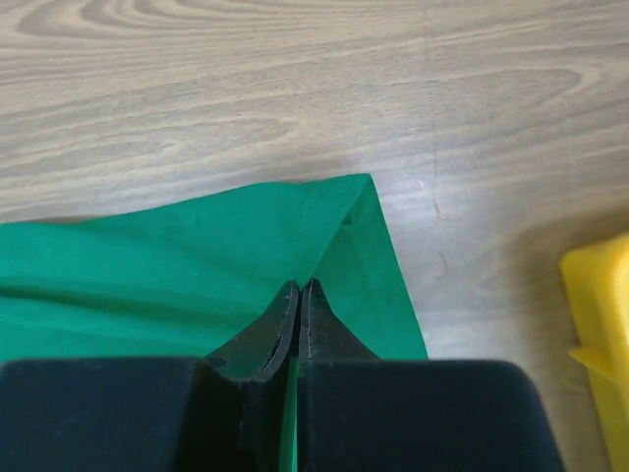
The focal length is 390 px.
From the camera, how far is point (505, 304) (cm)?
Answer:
Around 21.0 cm.
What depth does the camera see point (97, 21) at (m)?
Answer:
It's about 0.203 m away.
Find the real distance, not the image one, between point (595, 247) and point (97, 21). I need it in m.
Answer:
Straight line: 0.282 m.
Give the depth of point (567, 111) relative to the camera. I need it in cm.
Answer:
20.0 cm or so.
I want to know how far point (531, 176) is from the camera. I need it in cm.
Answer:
It's about 20.4 cm away.
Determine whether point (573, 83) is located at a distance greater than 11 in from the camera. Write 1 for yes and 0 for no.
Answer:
0
